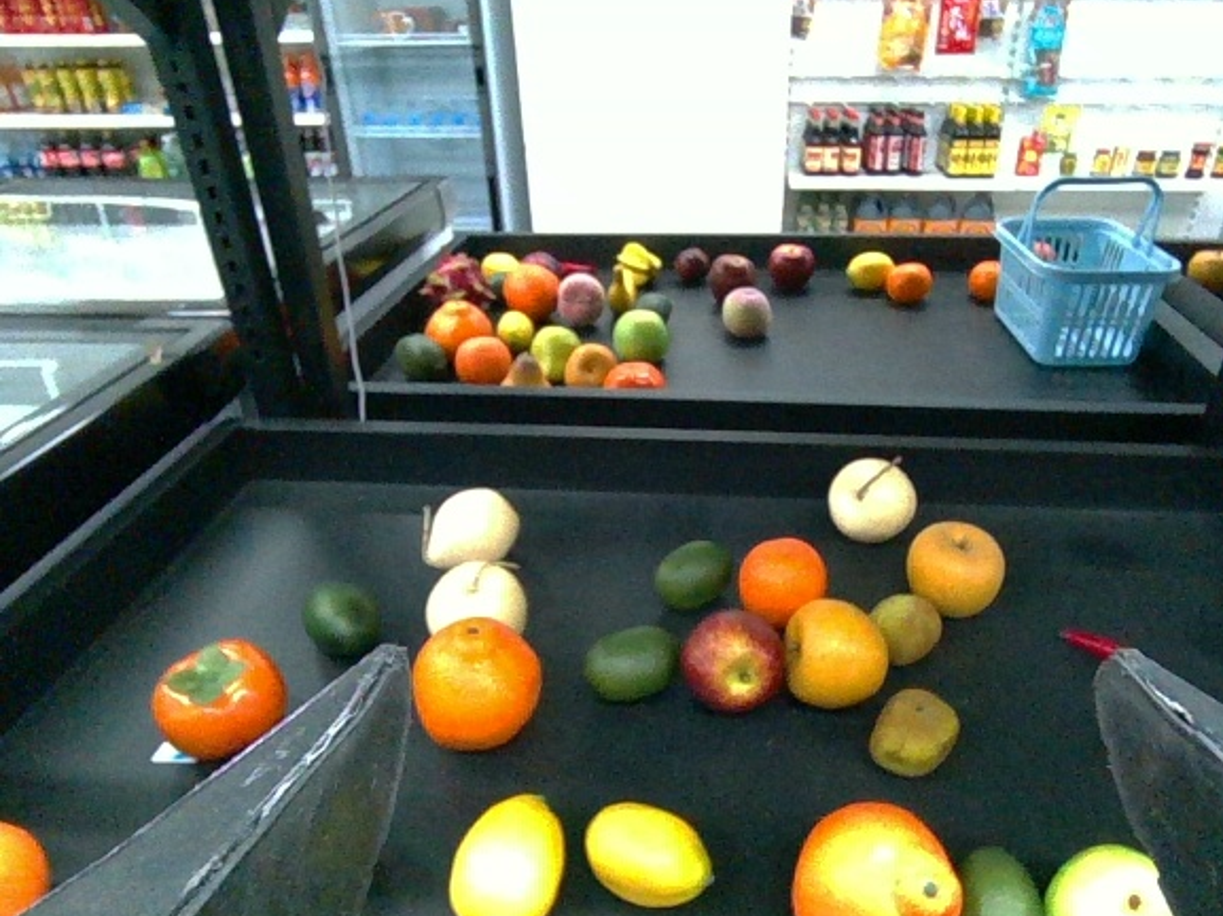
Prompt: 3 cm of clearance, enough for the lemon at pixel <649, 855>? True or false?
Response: False.

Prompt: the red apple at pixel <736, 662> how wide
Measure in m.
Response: Around 0.078 m.

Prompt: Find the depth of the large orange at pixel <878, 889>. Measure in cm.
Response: Around 45.9 cm.

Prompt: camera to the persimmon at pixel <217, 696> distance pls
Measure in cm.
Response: Around 59.6 cm.

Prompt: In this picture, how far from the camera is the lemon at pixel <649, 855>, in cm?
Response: Around 51.4 cm.

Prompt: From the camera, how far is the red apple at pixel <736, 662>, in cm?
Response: Around 63.2 cm.

